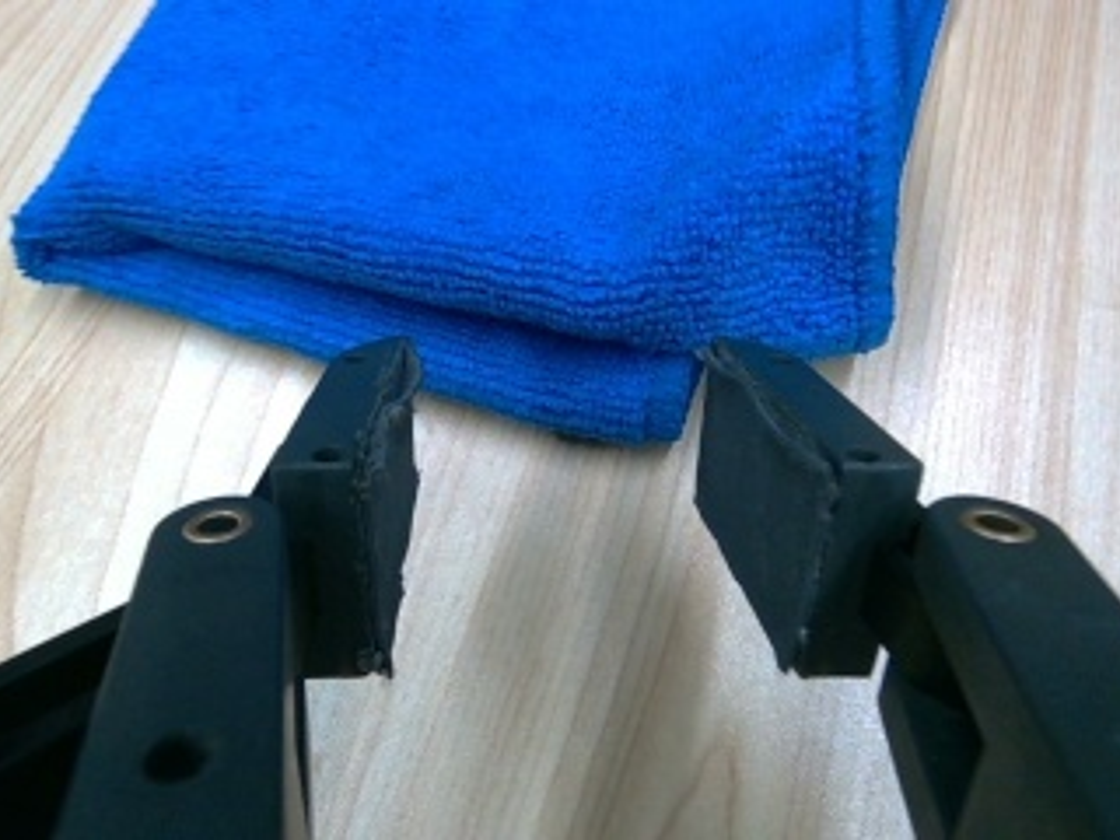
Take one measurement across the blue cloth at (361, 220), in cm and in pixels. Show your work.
Physical size ≈ 15.5 cm
Edges: (15, 220), (894, 220)
Apparent size = 894 - 15 = 879 px
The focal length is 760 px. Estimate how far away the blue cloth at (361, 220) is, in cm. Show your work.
Depth = focal length × physical size / apparent size = 760 × 15.5 / 879 = 13.4 cm
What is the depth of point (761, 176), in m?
0.120
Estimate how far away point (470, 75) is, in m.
0.150
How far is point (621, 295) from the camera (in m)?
0.118
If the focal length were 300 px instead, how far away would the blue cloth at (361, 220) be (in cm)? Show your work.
Depth = focal length × physical size / apparent size = 300 × 15.5 / 879 = 5.3 cm
